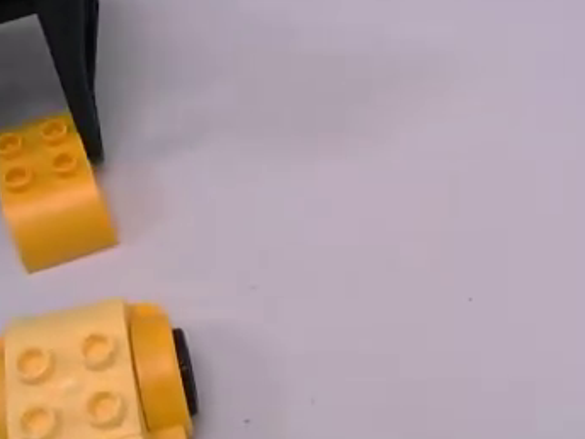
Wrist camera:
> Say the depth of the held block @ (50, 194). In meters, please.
0.228m
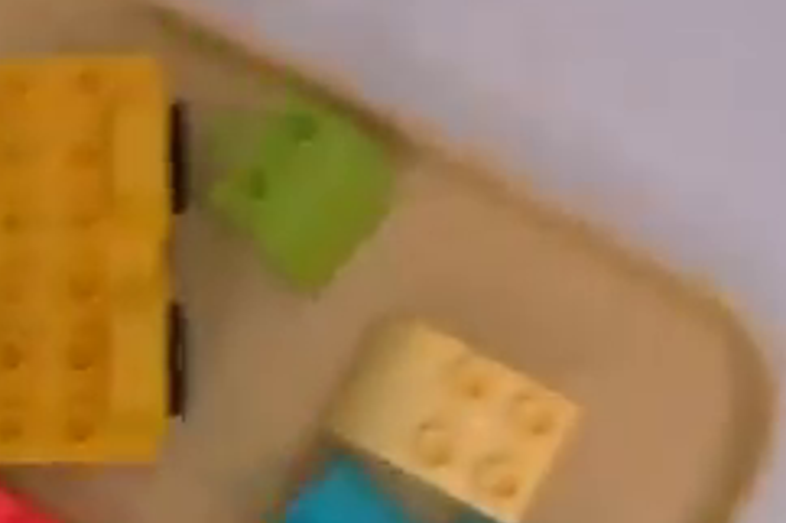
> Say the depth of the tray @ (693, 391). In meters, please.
0.310m
